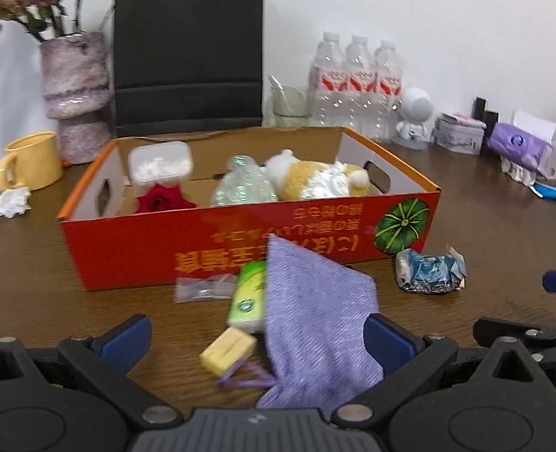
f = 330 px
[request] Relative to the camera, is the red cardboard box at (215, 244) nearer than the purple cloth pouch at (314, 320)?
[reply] no
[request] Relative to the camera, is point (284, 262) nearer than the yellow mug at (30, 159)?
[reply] yes
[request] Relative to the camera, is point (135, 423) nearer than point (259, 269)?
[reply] yes
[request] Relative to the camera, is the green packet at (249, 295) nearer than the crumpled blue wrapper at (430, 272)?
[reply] yes
